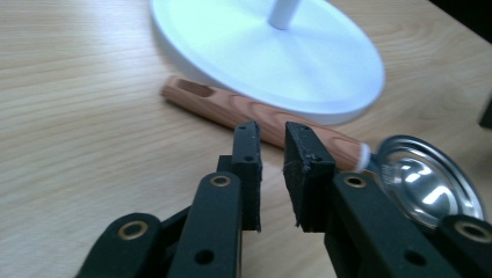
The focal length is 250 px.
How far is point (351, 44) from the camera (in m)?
0.241
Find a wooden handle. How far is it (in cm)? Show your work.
Pixel: (226, 107)
Edges: (261, 136), (272, 107)
Span in the image = √((272 - 261)² + (136 - 107)²) = 31 px
Actual span ≈ 1.9 cm
Depth = focal length · actual span / span in the image = 250 · 1.9 / 31 = 15.3 cm
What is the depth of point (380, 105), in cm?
21.3
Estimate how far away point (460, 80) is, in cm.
29.7
